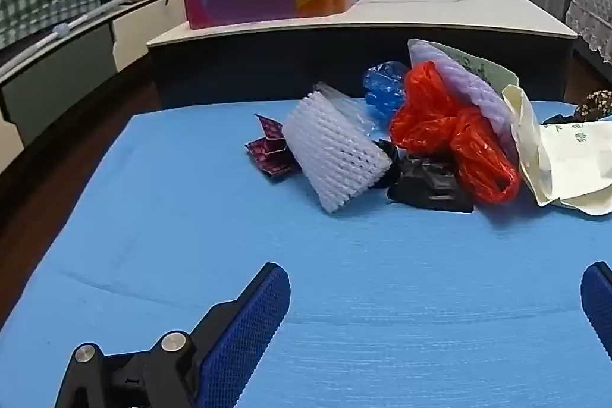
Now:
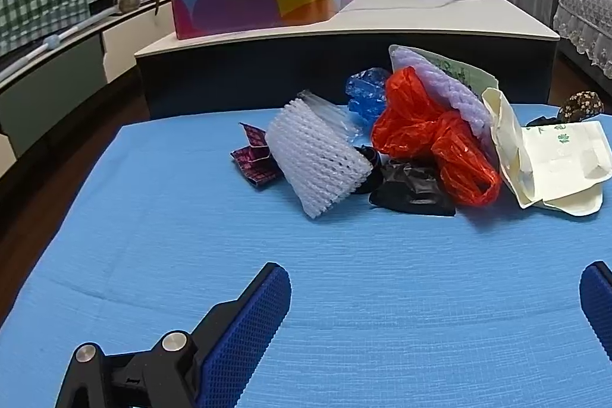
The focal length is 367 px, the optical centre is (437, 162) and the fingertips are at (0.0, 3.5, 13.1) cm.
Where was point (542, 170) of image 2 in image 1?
[560, 169]
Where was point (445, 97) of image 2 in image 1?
[465, 93]
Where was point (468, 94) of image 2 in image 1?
[488, 90]
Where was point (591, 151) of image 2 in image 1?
[608, 151]
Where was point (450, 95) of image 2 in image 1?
[470, 91]
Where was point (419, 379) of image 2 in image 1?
[434, 376]
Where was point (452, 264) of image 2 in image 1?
[469, 262]
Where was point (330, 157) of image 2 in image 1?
[349, 150]
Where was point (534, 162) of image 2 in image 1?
[552, 161]
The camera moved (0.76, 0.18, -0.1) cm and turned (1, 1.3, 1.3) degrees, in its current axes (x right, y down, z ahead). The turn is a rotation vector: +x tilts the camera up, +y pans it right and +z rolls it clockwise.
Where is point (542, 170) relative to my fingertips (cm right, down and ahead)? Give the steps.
Match in image 1: (560, 169)
Lens distortion: small
Corrected for the turn = (560, 169) rotated by (-1, -1.3, -1.3) degrees = (551, 173)
Shift in x = 551 − 542 = 9 px, too small to triangulate
Depth ≈ 31.2 cm
Right of the camera ≈ 9.2 cm
Down from the camera ≈ 0.8 cm
Offset = (right, down, depth) − fingertips = (9.2, 0.8, 31.2) − (0.0, 3.5, 13.1) = (9.2, -2.7, 18.1) cm
Between the fingers? no
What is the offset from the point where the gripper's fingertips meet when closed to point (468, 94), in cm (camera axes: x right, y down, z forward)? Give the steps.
Match in image 1: (488, 90)
Lens distortion: small
Corrected for the turn = (488, 90) rotated by (-1, -1.3, -1.3) degrees = (478, 96)
Shift in x = 478 − 468 = 10 px
Pixels from centre = 478 − 437 = 41 px
Depth = (focal length × move right − pixels from centre × move ahead) ÷ shift = (367 × 0.76 − 41 × (-0.1)) ÷ 10 = (278.92 − (-4.1)) ÷ 10 = 283.02 ÷ 10 = 28.3 cm
Right of the camera = (x − centre x) × depth ÷ focal length = (468 − 437) × 28.3 ÷ 367 = 2.4 cm
Down from the camera = (y − centre y) × depth ÷ focal length = (94 − 162) × 28.3 ÷ 367 = -5.2 cm
Offset = (right, down, depth) − fingertips = (2.4, -5.2, 28.3) − (0.0, 3.5, 13.1) = (2.4, -8.7, 15.2) cm
Between the fingers? no
